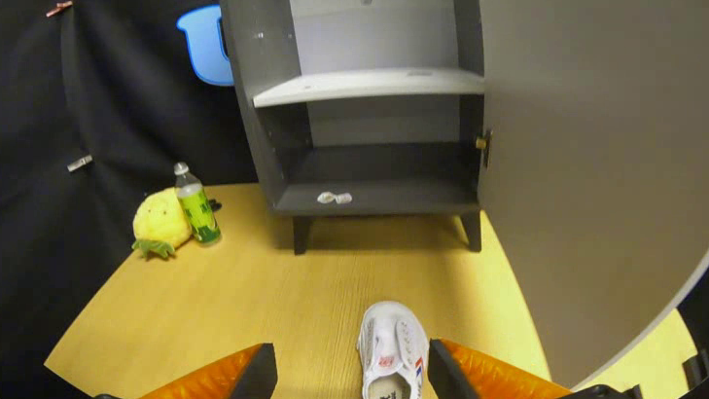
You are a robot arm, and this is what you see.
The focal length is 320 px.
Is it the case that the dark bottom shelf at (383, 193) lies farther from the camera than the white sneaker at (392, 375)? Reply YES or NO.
YES
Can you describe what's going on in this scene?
A small grey cabinet stands on a light wooden-looking surface in front of black fabric, and a white shoe sits between two black-and-orange gripper fingers. A yellow plush-looking object and a bottle with a green label are off to the left, and a light blue object is by the cabinet's upper left side.
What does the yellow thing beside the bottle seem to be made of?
Soft plush fabric
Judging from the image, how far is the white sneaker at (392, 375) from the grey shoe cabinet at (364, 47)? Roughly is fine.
Straight line: 671 mm.
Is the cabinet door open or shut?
The cabinet door is wide open.
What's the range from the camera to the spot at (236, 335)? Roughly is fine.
It's about 425 mm away.
